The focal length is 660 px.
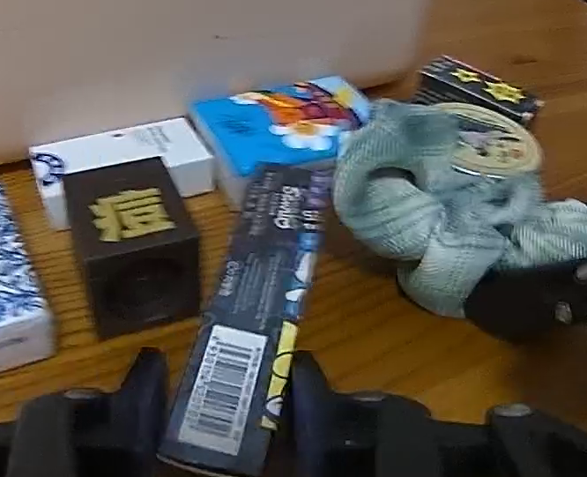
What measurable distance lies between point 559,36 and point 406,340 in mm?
298

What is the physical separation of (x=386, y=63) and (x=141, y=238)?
16.3 cm

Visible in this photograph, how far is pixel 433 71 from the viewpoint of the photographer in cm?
27.7

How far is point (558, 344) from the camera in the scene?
0.633 ft

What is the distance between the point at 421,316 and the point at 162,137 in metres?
0.110

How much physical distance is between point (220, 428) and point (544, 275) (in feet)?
0.290

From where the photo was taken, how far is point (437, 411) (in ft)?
0.564

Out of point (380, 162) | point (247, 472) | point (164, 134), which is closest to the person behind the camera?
point (247, 472)

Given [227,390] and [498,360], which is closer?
[227,390]

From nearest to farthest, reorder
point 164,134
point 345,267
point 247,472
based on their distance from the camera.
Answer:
point 247,472
point 345,267
point 164,134

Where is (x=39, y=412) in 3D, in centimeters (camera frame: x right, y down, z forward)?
(-3.8, 2.7, 9.3)

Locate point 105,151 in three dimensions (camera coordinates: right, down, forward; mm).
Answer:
(-66, -31, 223)

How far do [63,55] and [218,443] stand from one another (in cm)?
14.2

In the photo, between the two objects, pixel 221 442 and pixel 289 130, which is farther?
pixel 289 130

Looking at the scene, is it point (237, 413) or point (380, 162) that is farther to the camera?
point (380, 162)

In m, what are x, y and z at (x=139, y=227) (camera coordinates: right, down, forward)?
(-0.040, -0.003, 0.170)

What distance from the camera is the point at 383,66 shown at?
0.284 m

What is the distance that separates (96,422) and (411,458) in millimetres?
52

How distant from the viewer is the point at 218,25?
0.736 feet

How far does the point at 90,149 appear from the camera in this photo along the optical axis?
224mm

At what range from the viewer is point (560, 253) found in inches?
6.89

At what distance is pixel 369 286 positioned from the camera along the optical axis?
0.206 metres

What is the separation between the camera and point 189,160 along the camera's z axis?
22.1 centimetres
